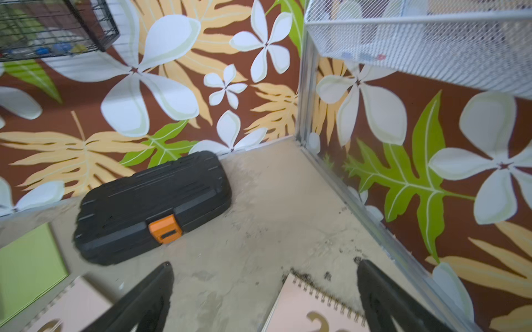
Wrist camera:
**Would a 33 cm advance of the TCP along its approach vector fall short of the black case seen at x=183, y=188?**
no

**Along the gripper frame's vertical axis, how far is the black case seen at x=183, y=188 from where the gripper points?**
down 9.8 cm

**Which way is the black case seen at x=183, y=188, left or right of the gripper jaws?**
left

